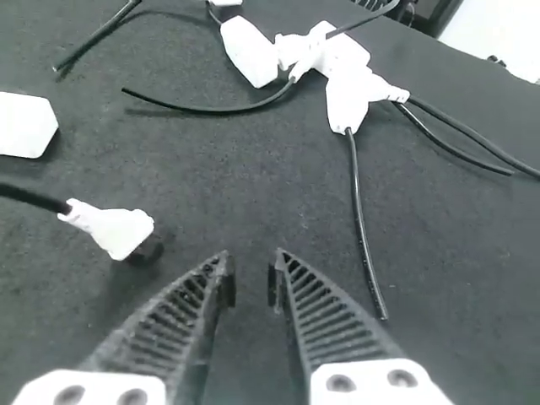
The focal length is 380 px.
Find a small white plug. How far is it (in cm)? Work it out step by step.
Location: (254, 55)
Edges: (226, 22), (275, 79)
Apparent size = sqrt((275 - 226)**2 + (79 - 22)**2) = 75 px
Actual size ~ 5.2 cm
Depth = focal length * actual size / apparent size = 380 * 5.2 / 75 = 26.3 cm
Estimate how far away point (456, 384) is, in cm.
18.3
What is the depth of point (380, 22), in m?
0.347
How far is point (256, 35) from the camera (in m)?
0.259
